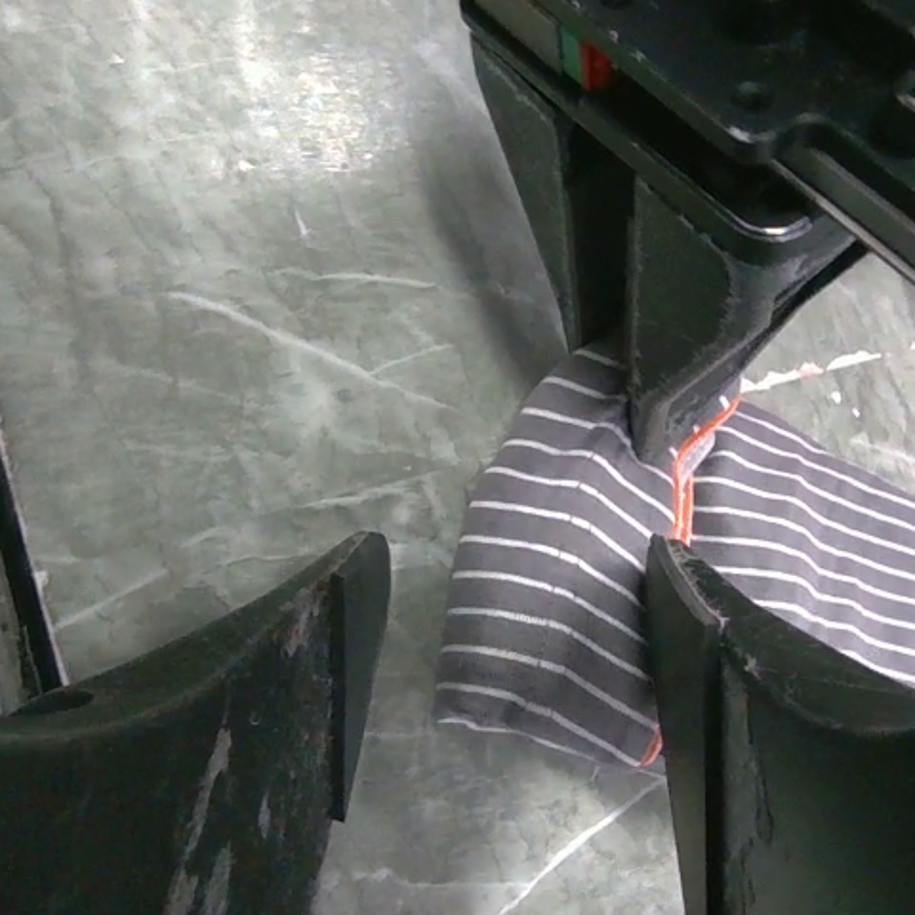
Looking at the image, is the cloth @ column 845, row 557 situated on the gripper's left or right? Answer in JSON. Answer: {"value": "right"}
